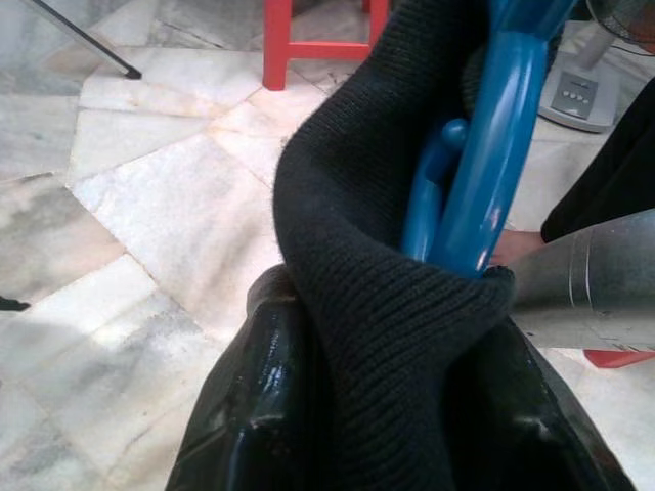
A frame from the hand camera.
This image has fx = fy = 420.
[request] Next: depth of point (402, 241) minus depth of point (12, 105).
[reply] -95.4 centimetres
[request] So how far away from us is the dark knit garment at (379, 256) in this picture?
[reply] 5.8 centimetres
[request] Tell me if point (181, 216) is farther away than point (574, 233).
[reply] yes
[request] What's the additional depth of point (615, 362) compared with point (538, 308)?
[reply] 47.7 centimetres
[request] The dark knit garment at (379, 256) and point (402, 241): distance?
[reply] 1.9 centimetres
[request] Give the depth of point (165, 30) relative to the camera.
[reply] 118.3 centimetres
